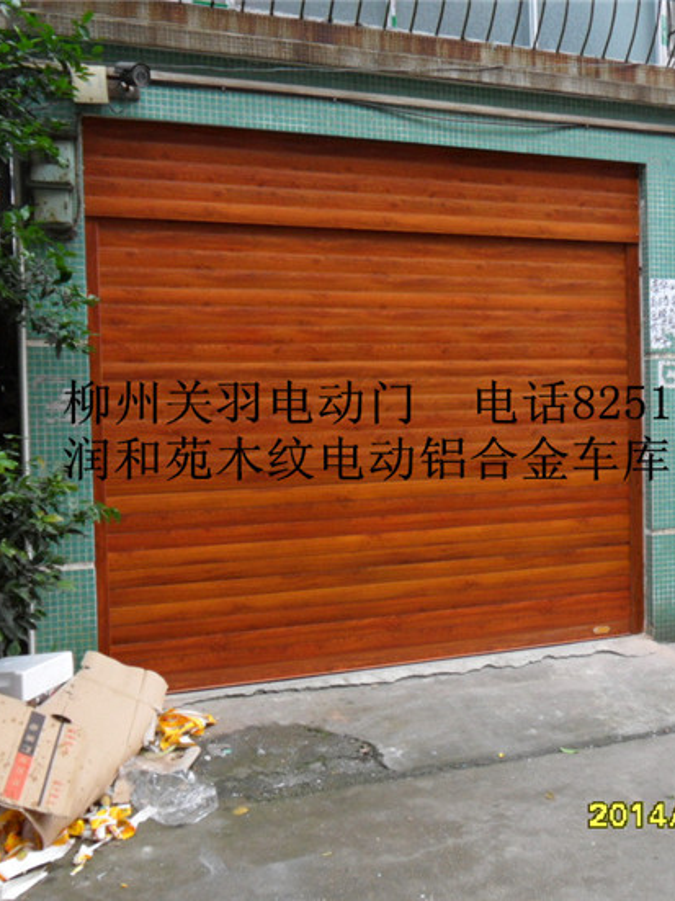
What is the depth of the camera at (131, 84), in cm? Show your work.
Edge pixels: (107, 81), (151, 81)
Physical size ~ 17.8 cm
Size in the image = 151 - 107 = 44 px
Focal length ~ 940 px
Distance = focal length * physical size / size in the image = 940 * 17.8 / 44 = 380.3 cm
